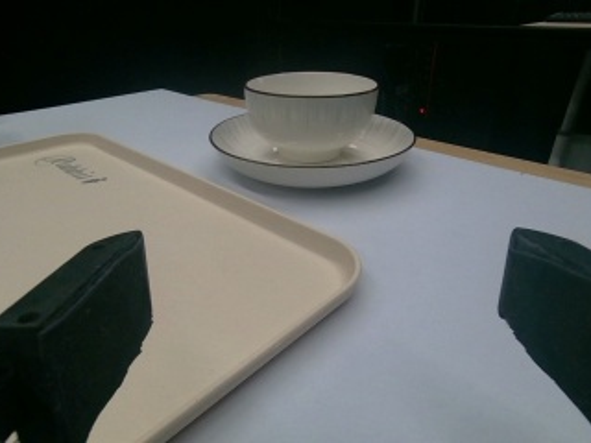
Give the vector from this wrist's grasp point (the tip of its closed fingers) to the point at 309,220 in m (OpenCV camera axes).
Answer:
(0.003, -0.009, 0.167)

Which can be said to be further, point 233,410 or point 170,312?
point 170,312

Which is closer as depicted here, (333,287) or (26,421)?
(26,421)

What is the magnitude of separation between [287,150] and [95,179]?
16.5 cm

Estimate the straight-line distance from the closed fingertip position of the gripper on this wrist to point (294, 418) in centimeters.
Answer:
7.4

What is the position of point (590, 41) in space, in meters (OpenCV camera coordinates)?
(0.612, -0.374, 0.839)

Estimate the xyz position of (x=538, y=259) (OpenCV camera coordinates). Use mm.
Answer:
(49, 8, 82)

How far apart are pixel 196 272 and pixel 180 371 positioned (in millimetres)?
68

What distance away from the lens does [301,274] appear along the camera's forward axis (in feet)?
0.728

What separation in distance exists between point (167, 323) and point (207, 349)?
2.7 cm

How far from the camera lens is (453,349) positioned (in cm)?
17.8

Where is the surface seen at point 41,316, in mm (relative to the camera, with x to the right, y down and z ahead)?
(-37, 14, 57)

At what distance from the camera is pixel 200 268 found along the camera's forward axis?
0.742 ft

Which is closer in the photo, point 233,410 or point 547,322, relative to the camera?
point 547,322

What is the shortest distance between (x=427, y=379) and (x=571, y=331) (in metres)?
0.101

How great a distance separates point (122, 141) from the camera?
0.434 meters

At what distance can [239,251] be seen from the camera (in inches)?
9.48

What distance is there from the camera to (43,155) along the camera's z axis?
38.6cm

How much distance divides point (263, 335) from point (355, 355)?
0.042m

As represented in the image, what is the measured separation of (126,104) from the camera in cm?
57.7

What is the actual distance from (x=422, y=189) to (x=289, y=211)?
0.375 ft

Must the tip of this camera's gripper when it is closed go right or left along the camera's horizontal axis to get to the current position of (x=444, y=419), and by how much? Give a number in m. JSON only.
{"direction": "right", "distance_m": 0.048}

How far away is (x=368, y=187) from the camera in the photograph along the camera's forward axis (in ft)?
1.086

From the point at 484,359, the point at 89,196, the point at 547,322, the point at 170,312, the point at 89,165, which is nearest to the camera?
the point at 547,322

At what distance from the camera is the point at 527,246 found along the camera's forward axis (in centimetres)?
8.5

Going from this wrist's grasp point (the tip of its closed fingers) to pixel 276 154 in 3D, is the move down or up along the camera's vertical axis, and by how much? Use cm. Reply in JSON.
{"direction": "up", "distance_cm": 7.3}

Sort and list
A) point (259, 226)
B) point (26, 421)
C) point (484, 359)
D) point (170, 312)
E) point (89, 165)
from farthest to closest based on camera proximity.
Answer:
point (89, 165) > point (259, 226) > point (170, 312) > point (484, 359) > point (26, 421)
